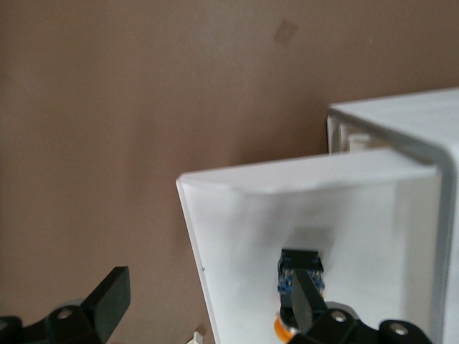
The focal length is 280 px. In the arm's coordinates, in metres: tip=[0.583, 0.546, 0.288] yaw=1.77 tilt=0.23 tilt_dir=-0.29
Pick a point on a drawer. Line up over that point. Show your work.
Drawer: pixel (237, 236)
Where the gripper would land: (227, 214)
Offset right in the picture ≈ 0.008 m
Offset up in the picture ≈ -0.021 m
Picture right, in the arm's axes = (cos(yaw), sin(yaw)) = (cos(1.77), sin(1.77)) = (-0.198, 0.980)
Picture up, in the arm's axes = (-sin(yaw), cos(yaw)) = (-0.980, -0.198)
Move = offset right × picture right + offset up × picture up = 0.008 × (-0.198, 0.980) + (-0.021) × (-0.980, -0.198) = (0.019, 0.012) m
New position = tip + move = (0.583, 0.546) + (0.019, 0.012) = (0.602, 0.558) m
Length of the move = √(0.019² + 0.012²) = 0.022 m
Lined up before the move (within 0.02 m)? 0.022 ≥ 0.02, so no
